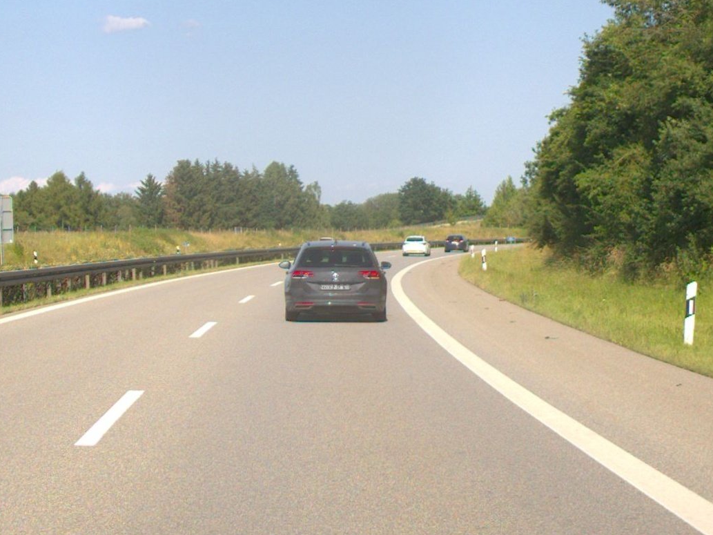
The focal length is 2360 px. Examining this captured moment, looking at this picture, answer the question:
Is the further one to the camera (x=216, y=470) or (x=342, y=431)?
(x=342, y=431)

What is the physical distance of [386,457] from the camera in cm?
1619

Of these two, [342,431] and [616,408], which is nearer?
[342,431]

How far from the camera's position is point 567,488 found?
14244 mm

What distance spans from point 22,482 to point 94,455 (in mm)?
1848

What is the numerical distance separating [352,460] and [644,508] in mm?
3033

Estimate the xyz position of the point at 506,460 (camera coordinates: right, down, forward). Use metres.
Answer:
(1.01, 1.28, 15.93)

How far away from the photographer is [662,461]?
52.5ft

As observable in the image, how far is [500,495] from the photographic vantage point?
45.7 ft

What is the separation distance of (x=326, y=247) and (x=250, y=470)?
962 inches

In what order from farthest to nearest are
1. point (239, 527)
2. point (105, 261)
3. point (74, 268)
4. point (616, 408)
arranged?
point (105, 261) → point (74, 268) → point (616, 408) → point (239, 527)

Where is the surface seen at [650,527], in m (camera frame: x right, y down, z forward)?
(1.54, 1.35, 12.47)

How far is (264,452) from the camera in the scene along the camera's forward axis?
53.8 ft

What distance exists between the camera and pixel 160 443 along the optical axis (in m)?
16.9

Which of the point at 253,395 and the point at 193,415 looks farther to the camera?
the point at 253,395

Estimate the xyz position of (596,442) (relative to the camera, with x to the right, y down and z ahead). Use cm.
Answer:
(176, 128, 1747)

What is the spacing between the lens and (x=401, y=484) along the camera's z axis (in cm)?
1441

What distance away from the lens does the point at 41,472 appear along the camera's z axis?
14.8 metres

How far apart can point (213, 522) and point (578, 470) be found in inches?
144

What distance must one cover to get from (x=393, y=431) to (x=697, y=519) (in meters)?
5.74

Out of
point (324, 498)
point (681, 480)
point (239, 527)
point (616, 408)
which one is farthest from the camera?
point (616, 408)

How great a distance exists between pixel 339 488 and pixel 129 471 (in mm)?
1592

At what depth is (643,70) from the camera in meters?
69.4
